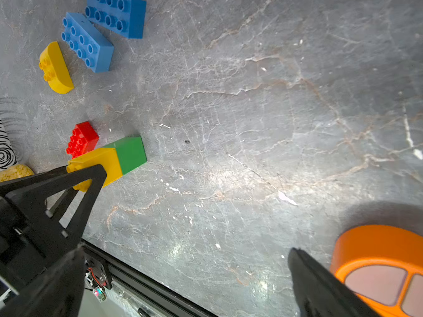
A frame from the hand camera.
To grasp the orange dome @ (401, 256), the jaws have to slide right.
From where the picture was taken, the orange dome @ (401, 256) is about 12 cm away.
